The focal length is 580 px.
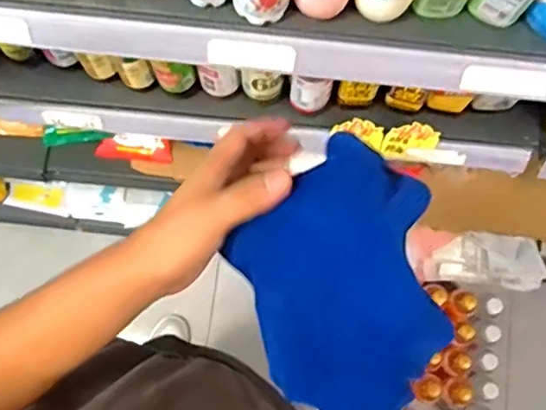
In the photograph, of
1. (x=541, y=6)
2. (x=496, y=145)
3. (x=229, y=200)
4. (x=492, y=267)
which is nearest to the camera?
(x=229, y=200)

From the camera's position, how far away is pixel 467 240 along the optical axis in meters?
1.355

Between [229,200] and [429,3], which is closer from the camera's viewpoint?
[229,200]

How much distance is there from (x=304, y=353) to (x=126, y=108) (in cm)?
66.9

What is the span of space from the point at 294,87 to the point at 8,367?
0.561 m

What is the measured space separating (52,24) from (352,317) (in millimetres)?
494

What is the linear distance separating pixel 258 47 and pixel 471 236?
886mm

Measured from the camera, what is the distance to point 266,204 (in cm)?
36.6

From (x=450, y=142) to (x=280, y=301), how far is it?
612 mm

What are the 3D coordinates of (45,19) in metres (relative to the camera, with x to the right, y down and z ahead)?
(-0.254, -0.206, 0.643)

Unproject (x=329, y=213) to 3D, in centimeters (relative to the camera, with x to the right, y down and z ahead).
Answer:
(3.6, 0.5, 37.1)

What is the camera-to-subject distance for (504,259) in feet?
4.446

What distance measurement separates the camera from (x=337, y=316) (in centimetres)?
36.8

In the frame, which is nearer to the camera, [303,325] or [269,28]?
[303,325]

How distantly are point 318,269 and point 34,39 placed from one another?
475 millimetres

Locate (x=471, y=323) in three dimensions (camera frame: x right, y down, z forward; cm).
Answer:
(46.4, 27.7, 136.5)

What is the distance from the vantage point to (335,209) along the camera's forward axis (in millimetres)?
369

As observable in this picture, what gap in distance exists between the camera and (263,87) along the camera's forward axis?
850mm

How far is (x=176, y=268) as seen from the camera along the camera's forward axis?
38.9 cm

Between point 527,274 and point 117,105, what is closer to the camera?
point 117,105

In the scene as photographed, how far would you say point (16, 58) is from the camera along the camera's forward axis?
0.893m

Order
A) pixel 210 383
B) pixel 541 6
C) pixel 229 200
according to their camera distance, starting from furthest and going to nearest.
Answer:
pixel 541 6, pixel 210 383, pixel 229 200

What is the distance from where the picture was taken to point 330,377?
14.63 inches
